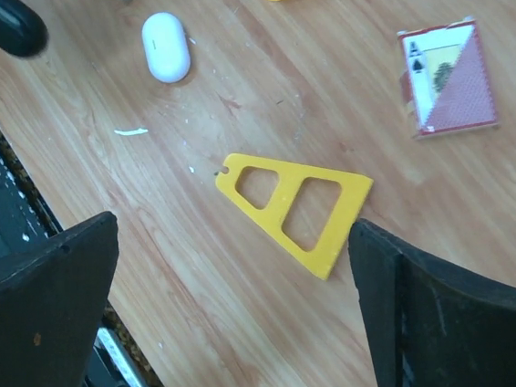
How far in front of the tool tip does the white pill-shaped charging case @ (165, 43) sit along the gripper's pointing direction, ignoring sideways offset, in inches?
around 9.5 in
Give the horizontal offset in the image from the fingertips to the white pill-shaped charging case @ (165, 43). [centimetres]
7.1 cm left
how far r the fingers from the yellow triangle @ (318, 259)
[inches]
around 8.0 in
